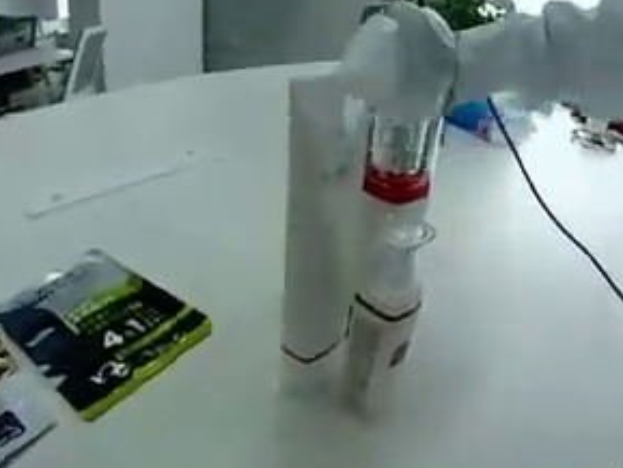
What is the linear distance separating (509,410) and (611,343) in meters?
0.152

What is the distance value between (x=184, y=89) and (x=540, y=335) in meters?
0.918

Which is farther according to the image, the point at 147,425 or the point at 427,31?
the point at 427,31

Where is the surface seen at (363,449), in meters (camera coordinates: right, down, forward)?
(0.032, 0.122, 0.240)

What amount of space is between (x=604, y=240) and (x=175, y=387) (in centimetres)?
53.8

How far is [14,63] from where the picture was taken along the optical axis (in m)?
2.083

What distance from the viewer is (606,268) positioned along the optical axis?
0.448 metres

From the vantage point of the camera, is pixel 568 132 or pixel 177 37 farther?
pixel 177 37

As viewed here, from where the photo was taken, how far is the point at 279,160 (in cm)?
61.5

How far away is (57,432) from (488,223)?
0.476m

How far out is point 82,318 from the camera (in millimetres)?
311

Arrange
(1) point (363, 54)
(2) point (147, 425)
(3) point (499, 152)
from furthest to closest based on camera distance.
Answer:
1. (3) point (499, 152)
2. (1) point (363, 54)
3. (2) point (147, 425)

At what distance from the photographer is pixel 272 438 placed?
0.242 meters

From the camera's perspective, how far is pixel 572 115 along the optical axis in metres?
1.245

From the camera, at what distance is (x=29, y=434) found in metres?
0.217

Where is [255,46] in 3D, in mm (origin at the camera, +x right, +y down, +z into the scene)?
(-395, -1460, 3310)

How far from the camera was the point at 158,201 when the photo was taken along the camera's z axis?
1.615 ft

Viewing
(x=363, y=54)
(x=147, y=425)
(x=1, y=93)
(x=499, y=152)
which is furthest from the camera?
(x=1, y=93)

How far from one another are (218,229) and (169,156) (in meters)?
0.227

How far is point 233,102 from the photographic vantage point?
2.931 feet

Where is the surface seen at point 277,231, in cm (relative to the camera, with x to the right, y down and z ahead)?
(-3.4, -0.2, 44.7)

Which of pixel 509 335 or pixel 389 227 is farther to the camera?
pixel 509 335

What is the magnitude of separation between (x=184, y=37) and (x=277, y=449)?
10.052ft
